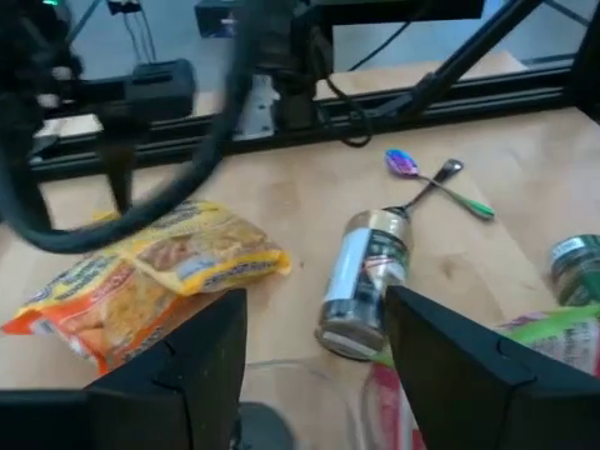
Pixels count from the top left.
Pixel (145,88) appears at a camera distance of 20.7 centimeters.
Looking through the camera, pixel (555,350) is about 17.4 centimeters away.
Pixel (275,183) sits 46.4 centimeters from the camera.
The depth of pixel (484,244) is 38.5 centimeters.
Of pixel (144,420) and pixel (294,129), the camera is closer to pixel (144,420).
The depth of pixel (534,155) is 47.3 centimeters.
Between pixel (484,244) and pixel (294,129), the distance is 25.4 centimeters.
